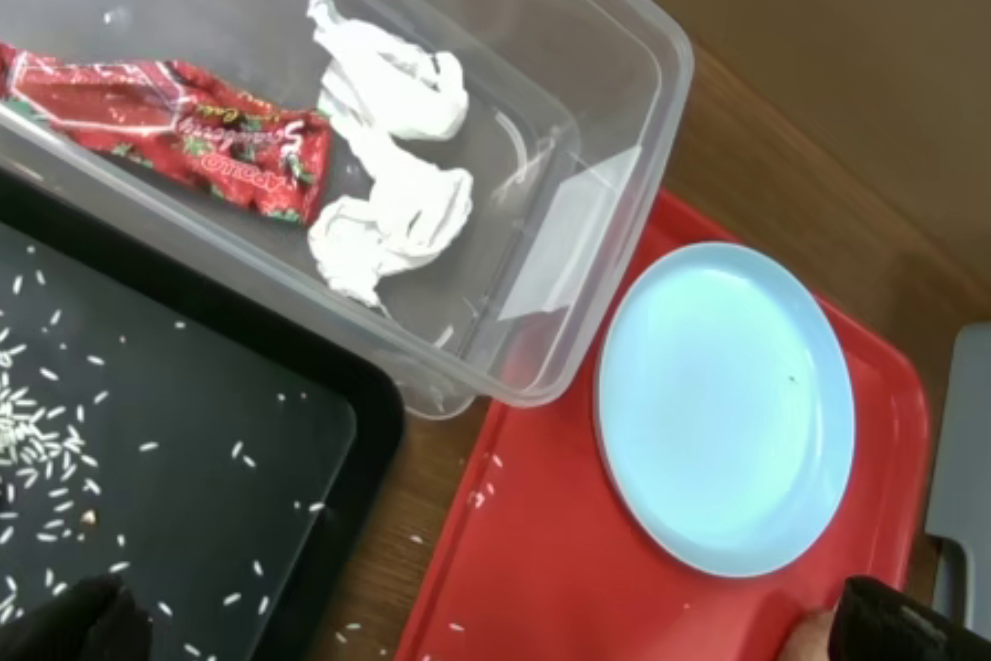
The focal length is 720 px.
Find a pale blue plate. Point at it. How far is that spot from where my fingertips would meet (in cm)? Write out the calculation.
Where the fingertips would meet: at (482, 614), depth ≈ 9.5 cm
Pale blue plate: at (722, 372), depth ≈ 41.8 cm
Ahead = object depth - fingertip depth = 41.8 - 9.5 = 32.3 cm
Right of the fingertips ≈ 13.7 cm
Down from the fingertips ≈ -2.7 cm
Distance = sqrt(ahead^2 + right^2 + down^2) = sqrt(32.3^2 + 13.7^2 + (-2.7)^2) = 35.2 cm
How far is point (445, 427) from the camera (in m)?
0.35
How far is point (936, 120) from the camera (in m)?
0.44
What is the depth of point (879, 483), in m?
0.46
